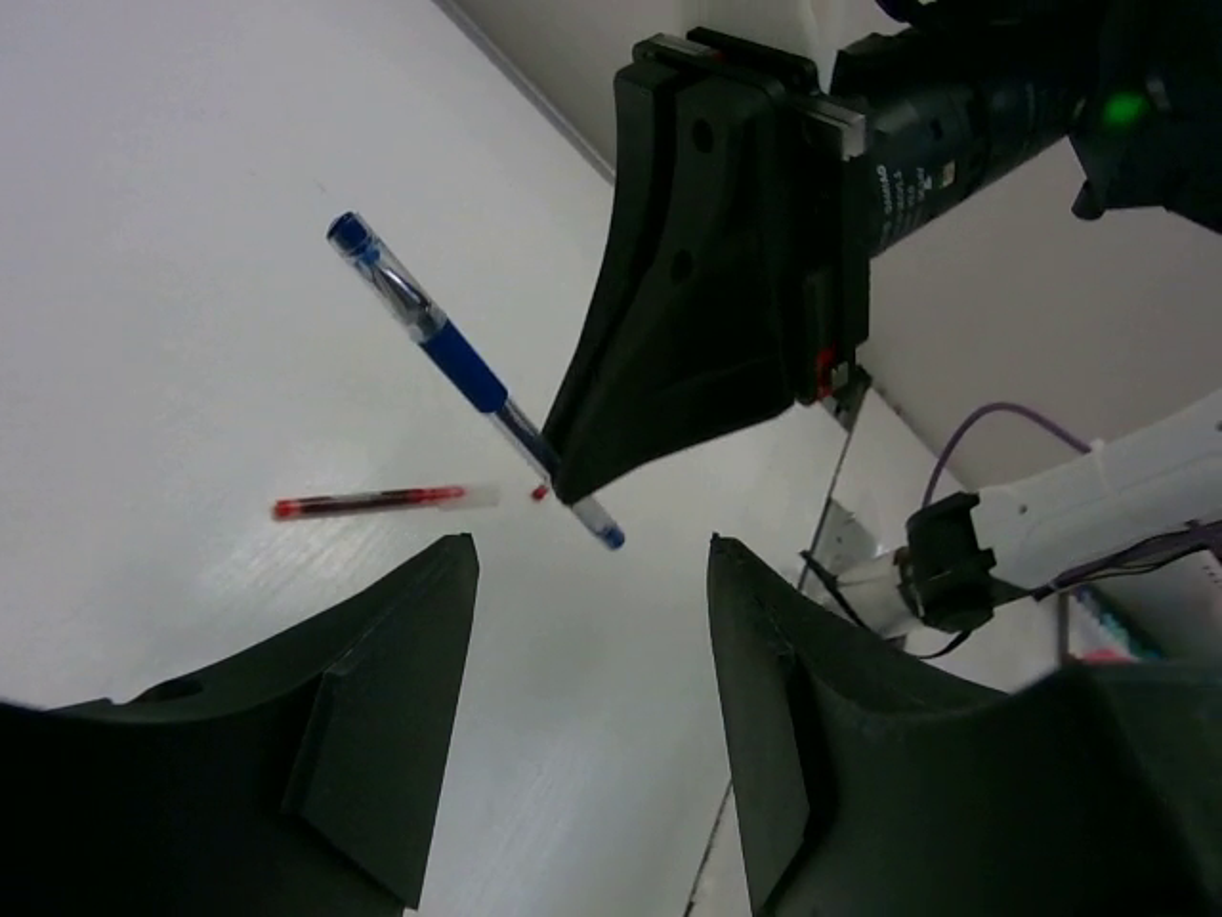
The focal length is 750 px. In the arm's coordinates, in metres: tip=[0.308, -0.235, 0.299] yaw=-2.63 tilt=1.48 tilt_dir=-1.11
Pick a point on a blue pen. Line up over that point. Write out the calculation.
Blue pen: at (350, 234)
Spot straight below the gripper: (278, 792)
Gap right in the picture ≈ -0.058 m, ignoring height (the point only appears right of the landing spot because of the viewpoint)
Gap up in the picture ≈ 0.062 m
Picture right, in the arm's axes = (cos(yaw), sin(yaw)) = (cos(-2.63), sin(-2.63)) = (-0.872, -0.490)
Picture up, in the arm's axes = (-sin(yaw), cos(yaw)) = (0.490, -0.872)
Move = gap right × picture right + gap up × picture up = -0.058 × (-0.872, -0.490) + 0.062 × (0.490, -0.872) = (0.081, -0.026) m
New position = tip + move = (0.308, -0.235) + (0.081, -0.026) = (0.389, -0.261) m
Length of the move = √(0.081² + (-0.026)²) = 0.085 m
Lined up before the move (within 0.02 m)? 0.085 ≥ 0.02, so no
